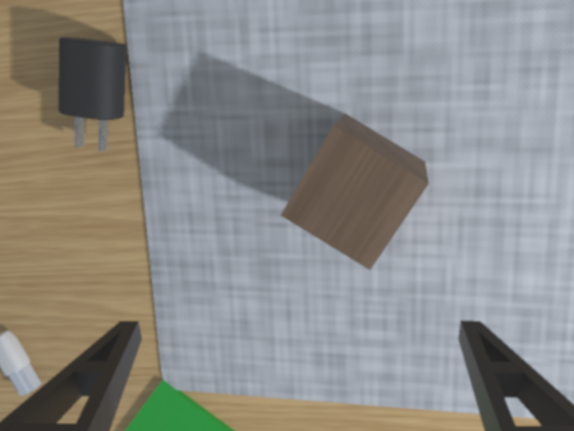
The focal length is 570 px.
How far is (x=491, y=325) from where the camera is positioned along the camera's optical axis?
285 millimetres

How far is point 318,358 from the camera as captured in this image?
0.310 m

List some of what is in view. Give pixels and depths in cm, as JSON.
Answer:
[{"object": "charger", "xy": [91, 83], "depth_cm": 26.6}, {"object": "cube", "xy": [357, 191], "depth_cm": 23.3}, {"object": "plug", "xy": [14, 362], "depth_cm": 34.0}]

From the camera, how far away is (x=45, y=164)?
0.311 meters

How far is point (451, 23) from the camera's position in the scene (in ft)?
0.813

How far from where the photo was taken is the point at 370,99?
264 millimetres

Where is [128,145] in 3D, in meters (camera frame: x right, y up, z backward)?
(-0.083, 0.037, -0.298)

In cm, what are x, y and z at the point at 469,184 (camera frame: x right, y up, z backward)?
(8.6, 1.5, -26.7)

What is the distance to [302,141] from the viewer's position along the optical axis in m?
0.277

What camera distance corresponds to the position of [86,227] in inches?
12.48

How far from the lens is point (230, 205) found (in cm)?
29.4
